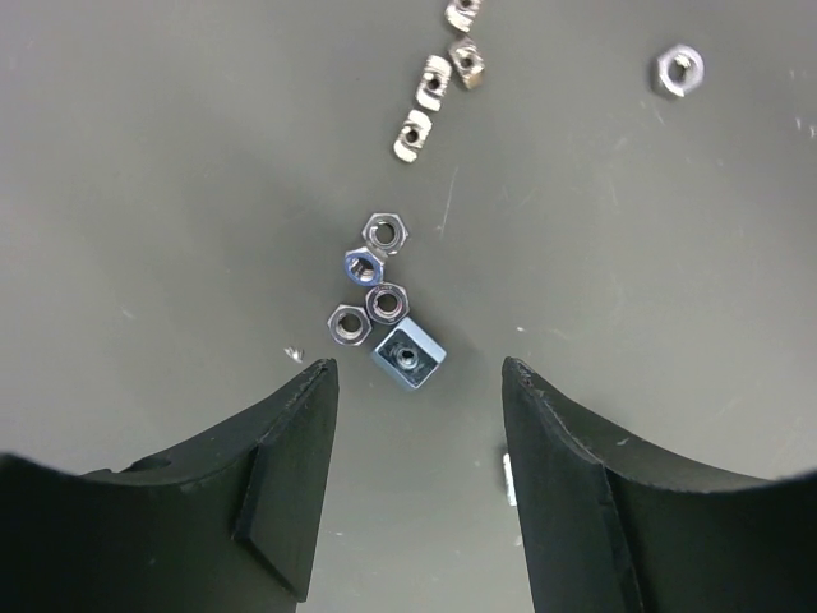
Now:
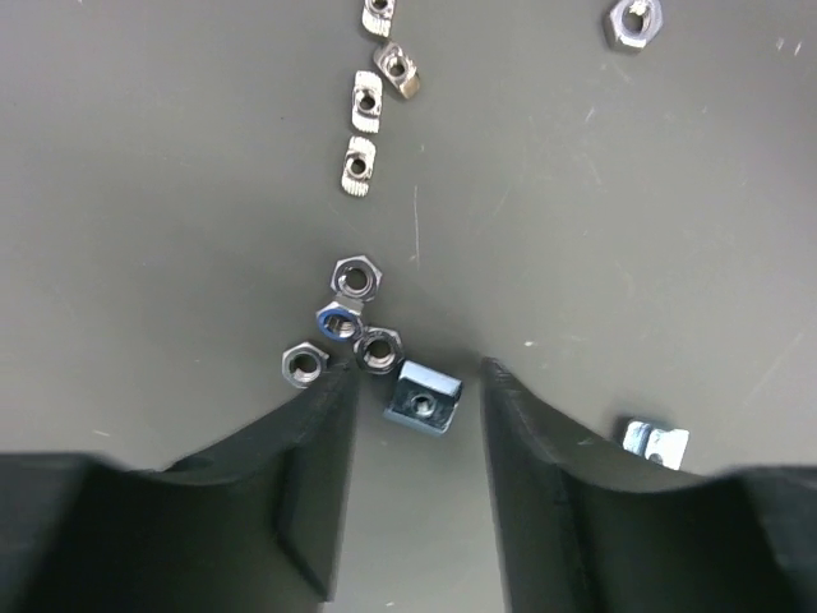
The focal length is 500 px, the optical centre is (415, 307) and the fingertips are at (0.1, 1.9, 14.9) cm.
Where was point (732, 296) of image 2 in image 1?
[708, 331]
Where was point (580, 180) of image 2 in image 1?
[599, 196]
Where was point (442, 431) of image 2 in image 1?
[415, 386]
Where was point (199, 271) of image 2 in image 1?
[253, 194]
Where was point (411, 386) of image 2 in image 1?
[403, 338]
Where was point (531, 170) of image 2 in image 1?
[559, 177]
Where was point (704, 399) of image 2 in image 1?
[664, 414]
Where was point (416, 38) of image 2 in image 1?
[491, 40]
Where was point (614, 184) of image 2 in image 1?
[628, 207]
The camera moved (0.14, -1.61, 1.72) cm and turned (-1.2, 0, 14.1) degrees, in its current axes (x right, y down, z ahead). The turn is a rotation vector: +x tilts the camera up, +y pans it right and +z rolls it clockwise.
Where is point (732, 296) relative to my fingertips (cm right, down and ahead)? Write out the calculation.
Same point in image 1: (708, 331)
Lens distortion: small
With the camera's turn undone = (708, 331) rotated by (1.2, 0, -14.1) degrees = (704, 248)
Disparity in y = 248 − 296 = -48 px
Pixels from centre = 248 − 307 = -59 px
Depth = (focal length × move down − pixels from centre × move ahead) ÷ disparity = (500 × (-1.61) − (-59) × 1.72) ÷ (-48) = (-805 − (-101.48)) ÷ (-48) = -703.52 ÷ (-48) = 14.7 cm
Right of the camera = (x − centre x) × depth ÷ focal length = (732 − 415) × 14.7 ÷ 500 = 9.3 cm
Down from the camera = (y − centre y) × depth ÷ focal length = (296 − 307) × 14.7 ÷ 500 = -0.3 cm
From the fingertips = (right, down, depth) − fingertips = (9.3, -0.3, 14.7) − (0.1, 1.9, 14.9) = (9.2, -2.2, -0.2) cm
Between the fingers? no
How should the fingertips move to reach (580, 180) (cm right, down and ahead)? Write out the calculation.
Same point in image 1: (599, 196)
Lens distortion: small
With the camera's turn undone = (599, 196) rotated by (1.2, 0, -14.1) degrees = (566, 143)
Disparity in y = 143 − 180 = -37 px
Pixels from centre = 143 − 307 = -164 px
Depth = (focal length × move down − pixels from centre × move ahead) ÷ disparity = (500 × (-1.61) − (-164) × 1.72) ÷ (-37) = (-805 − (-282.08)) ÷ (-37) = -522.92 ÷ (-37) = 14.1 cm
Right of the camera = (x − centre x) × depth ÷ focal length = (580 − 415) × 14.1 ÷ 500 = 4.7 cm
Down from the camera = (y − centre y) × depth ÷ focal length = (180 − 307) × 14.1 ÷ 500 = -3.6 cm
From the fingertips = (right, down, depth) − fingertips = (4.7, -3.6, 14.1) − (0.1, 1.9, 14.9) = (4.6, -5.5, -0.8) cm
Between the fingers? no
